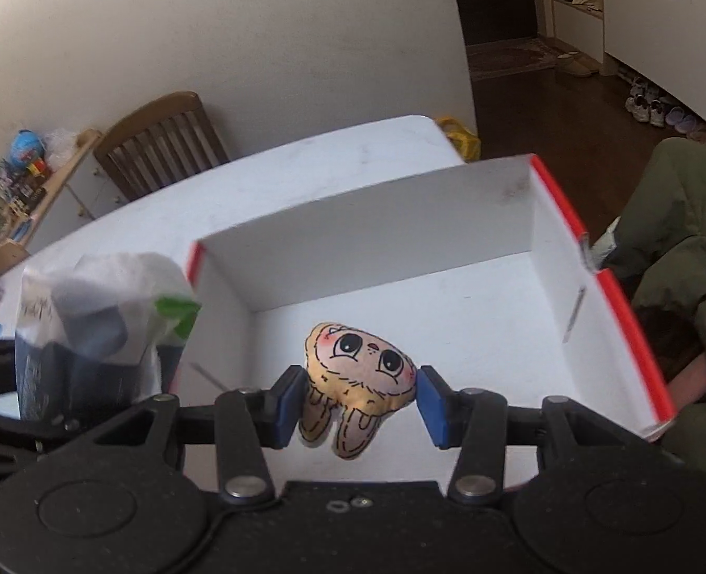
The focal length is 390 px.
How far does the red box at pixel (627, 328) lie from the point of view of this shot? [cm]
approximately 16 cm
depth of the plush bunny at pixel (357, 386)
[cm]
approximately 13 cm
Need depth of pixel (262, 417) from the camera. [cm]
approximately 10 cm
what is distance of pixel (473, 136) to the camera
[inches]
approximately 49 in
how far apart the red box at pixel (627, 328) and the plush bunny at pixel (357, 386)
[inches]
approximately 5 in
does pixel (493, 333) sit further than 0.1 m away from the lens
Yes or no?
yes
